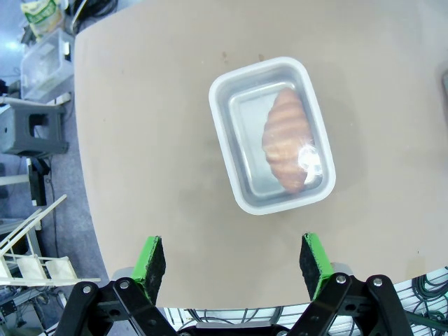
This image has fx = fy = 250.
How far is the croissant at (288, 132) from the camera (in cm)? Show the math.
True size ≈ 12.9 cm
Edges: (280, 183), (295, 93)
Size in pixels = √((295 − 280)² + (183 − 93)²) = 91 px
Depth = focal length × true size ÷ size in pixels = 250 × 12.9 ÷ 91 = 35.4 cm
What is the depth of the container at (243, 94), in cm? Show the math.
True size ≈ 19.8 cm
Edges: (253, 65), (292, 208)
Size in pixels = √((292 − 253)² + (208 − 65)²) = 148 px
Depth = focal length × true size ÷ size in pixels = 250 × 19.8 ÷ 148 = 33.4 cm
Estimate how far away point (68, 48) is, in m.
1.39
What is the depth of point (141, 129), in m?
0.42
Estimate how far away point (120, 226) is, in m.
0.45
